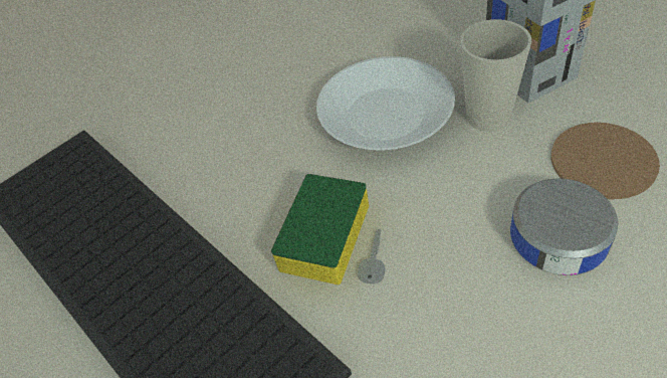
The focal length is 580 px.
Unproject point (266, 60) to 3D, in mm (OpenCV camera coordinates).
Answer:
(-85, -163, 739)

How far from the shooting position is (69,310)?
51.9 centimetres

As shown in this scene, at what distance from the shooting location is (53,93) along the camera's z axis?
0.754 meters

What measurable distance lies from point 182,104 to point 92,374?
337 millimetres

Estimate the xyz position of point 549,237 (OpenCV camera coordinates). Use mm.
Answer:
(179, 40, 475)

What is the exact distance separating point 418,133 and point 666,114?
256 mm

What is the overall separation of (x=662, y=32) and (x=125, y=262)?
64.7cm

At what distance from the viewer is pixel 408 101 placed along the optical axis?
649 mm

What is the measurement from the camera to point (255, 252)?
1.801 feet

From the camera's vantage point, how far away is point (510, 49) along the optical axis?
0.577 metres

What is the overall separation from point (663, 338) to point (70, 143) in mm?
617

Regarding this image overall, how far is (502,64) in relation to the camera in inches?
20.84

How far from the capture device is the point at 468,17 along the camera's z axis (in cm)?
74.1

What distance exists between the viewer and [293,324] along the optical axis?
1.574 ft

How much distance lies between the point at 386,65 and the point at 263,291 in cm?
30.6

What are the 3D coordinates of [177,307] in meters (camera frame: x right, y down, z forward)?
(-0.135, 0.102, 0.502)

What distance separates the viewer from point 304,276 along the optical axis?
0.520 meters
